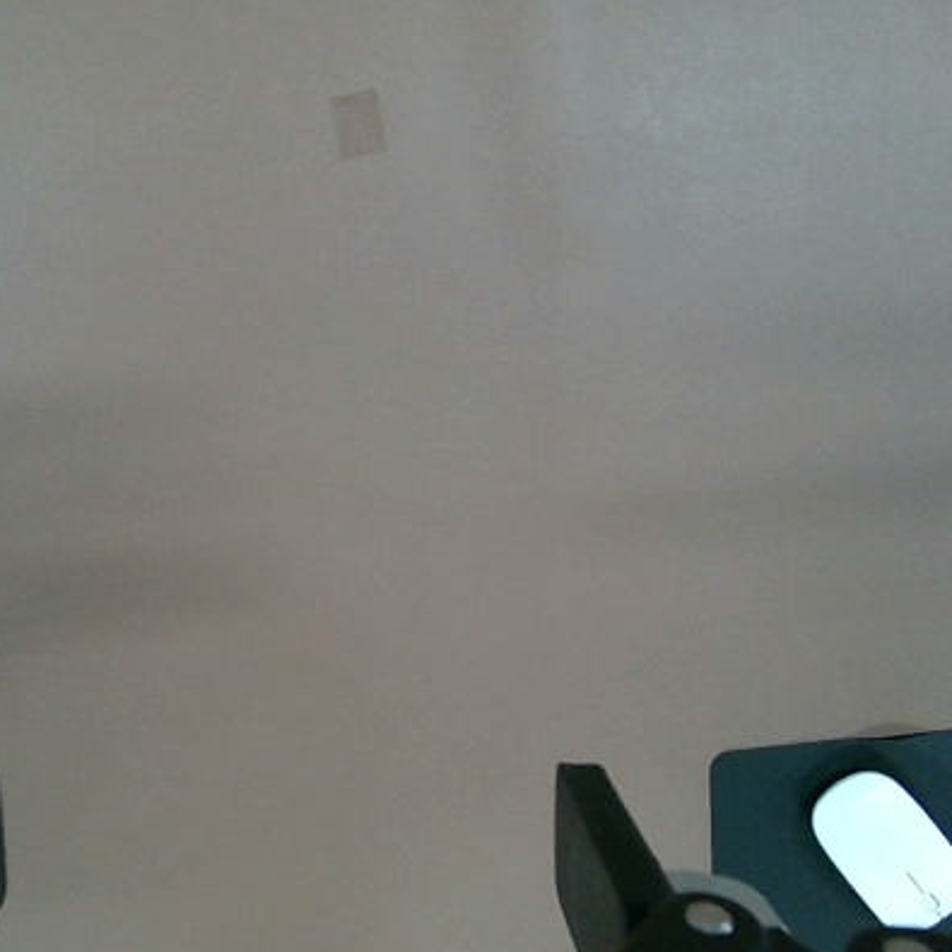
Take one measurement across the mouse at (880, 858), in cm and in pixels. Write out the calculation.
Actual span: about 5.8 cm
Edges: (849, 883), (930, 819)
Span in pixels = sqrt((930 - 849)^2 + (883 - 819)^2) = 103 px
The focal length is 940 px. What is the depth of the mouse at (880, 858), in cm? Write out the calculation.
Distance from the camera = focal length * actual span / span in pixels = 940 * 5.8 / 103 = 52.9 cm
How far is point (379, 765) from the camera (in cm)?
52.0
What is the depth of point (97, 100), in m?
0.448
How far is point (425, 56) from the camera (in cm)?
44.9
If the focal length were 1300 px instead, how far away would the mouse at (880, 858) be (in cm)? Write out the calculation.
Distance from the camera = focal length * actual span / span in pixels = 1300 * 5.8 / 103 = 73.2 cm
